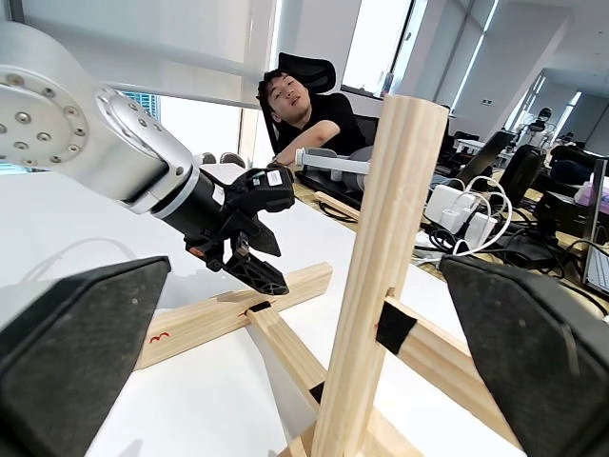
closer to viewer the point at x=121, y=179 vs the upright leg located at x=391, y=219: The upright leg located at x=391, y=219
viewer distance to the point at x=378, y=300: 15 cm
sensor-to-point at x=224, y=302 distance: 28 cm
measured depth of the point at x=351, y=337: 16 cm
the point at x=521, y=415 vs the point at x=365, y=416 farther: The point at x=365, y=416
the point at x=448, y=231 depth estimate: 52 cm
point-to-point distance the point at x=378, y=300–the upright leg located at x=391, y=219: 4 cm
